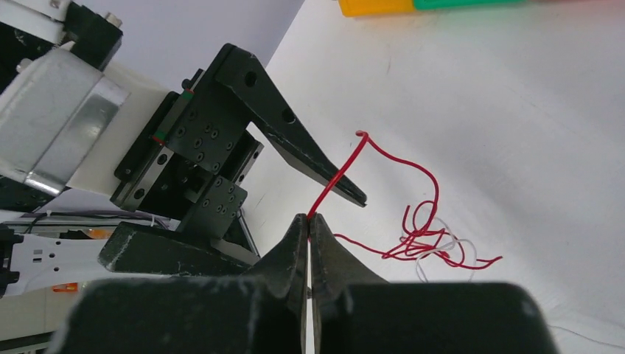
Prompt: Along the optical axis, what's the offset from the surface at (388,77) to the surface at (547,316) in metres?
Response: Close to -0.148 meters.

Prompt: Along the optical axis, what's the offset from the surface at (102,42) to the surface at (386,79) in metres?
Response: Close to 0.289 meters.

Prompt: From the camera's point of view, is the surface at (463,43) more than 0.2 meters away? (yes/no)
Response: Yes.

